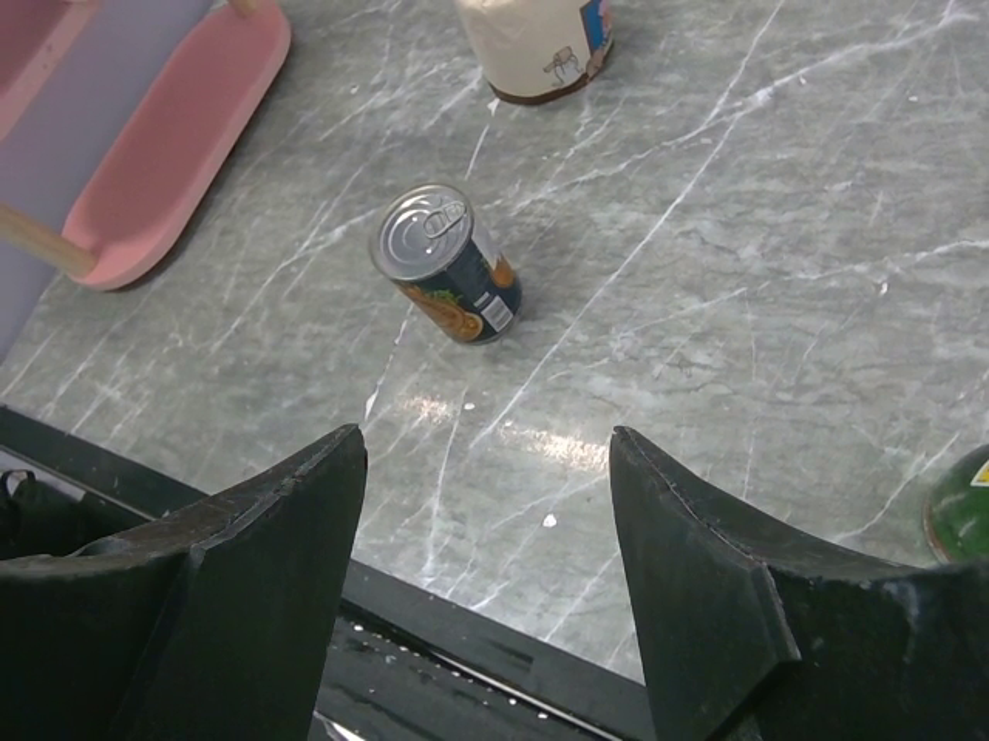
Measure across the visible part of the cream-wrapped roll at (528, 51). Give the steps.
True size ≈ 11.3 cm
Edges: (475, 51), (606, 51)
Size in pixels = 606 - 475 = 131 px
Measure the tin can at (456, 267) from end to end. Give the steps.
True size ≈ 12.3 cm
Edges: (392, 203), (512, 322)
Size in pixels = sqrt((512 - 392)^2 + (322 - 203)^2) = 169 px
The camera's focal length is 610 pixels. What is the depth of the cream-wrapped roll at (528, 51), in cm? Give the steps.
Distance from the camera = focal length * true size / size in pixels = 610 * 11.3 / 131 = 52.6 cm
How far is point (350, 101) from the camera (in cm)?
64.0
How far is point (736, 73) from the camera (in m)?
0.486
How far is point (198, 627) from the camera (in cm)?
7.1
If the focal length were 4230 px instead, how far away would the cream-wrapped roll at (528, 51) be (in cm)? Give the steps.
Distance from the camera = focal length * true size / size in pixels = 4230 * 11.3 / 131 = 364.9 cm
